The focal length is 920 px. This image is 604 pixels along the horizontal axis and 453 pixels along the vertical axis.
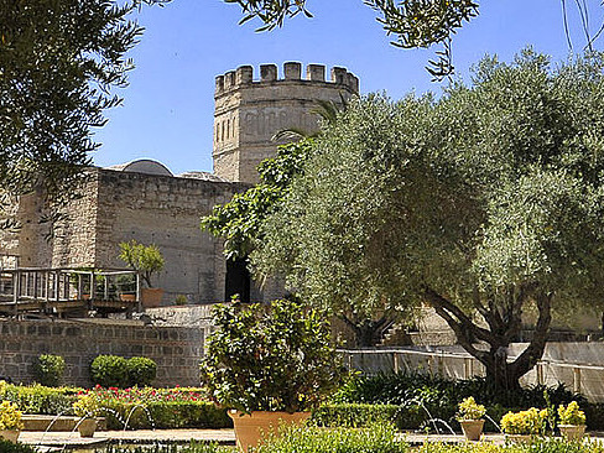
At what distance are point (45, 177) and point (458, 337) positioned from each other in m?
13.5

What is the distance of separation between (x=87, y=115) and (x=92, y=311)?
55.1ft

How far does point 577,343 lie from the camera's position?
22487 mm

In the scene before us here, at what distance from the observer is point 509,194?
1498 centimetres

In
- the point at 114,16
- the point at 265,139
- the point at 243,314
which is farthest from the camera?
the point at 265,139

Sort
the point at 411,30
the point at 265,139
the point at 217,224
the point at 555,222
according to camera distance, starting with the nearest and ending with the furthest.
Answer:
the point at 411,30 → the point at 555,222 → the point at 217,224 → the point at 265,139

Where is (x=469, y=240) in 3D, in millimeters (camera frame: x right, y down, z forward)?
(2916, 248, 16027)

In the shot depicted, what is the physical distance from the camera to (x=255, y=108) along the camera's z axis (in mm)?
42168

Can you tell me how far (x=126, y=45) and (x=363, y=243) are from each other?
10.8 metres

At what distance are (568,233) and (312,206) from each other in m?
4.64

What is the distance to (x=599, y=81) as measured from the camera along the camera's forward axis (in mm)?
16487

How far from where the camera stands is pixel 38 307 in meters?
21.2

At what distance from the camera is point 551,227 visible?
1444 cm

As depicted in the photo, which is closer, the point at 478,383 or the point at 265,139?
the point at 478,383

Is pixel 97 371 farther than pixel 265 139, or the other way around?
pixel 265 139

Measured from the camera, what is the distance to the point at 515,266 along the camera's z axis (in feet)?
46.2

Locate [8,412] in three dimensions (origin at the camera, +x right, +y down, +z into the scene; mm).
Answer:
(-3200, 2028, 9975)

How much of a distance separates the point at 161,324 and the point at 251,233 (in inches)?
153

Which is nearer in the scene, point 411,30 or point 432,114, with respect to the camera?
point 411,30

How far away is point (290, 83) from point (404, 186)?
2604cm

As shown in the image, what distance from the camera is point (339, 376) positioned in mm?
9347

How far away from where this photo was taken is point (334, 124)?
62.3ft

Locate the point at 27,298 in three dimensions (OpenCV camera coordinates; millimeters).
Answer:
(-6249, 1651, 20902)
